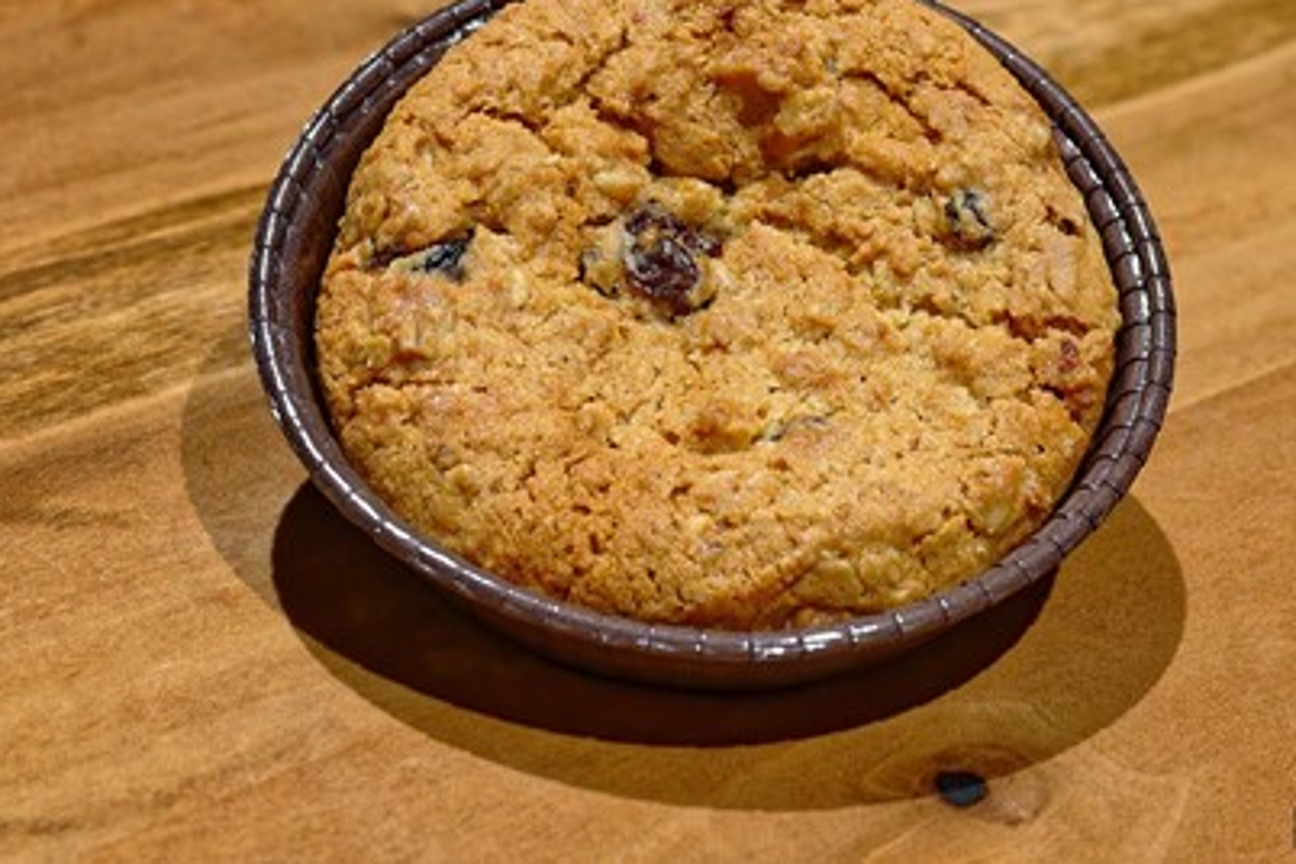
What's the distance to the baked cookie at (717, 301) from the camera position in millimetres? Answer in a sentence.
From the lens, the baked cookie at (717, 301) is about 385 mm away.
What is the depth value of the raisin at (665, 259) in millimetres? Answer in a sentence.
Seen from the camera, the raisin at (665, 259) lies at a depth of 386 mm.
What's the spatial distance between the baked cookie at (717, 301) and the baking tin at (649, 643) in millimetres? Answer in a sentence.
The real-world distance between the baked cookie at (717, 301) and the baking tin at (649, 643) is approximately 51 mm.
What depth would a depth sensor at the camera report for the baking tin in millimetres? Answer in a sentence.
The baking tin appears at a camera distance of 353 mm.
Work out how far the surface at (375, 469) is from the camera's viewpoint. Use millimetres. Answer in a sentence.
As far as I can tell, the surface at (375, 469) is 372 mm from the camera.
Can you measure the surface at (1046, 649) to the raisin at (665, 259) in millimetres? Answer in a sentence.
From the surface at (1046, 649) to the raisin at (665, 259) it is 69 mm.
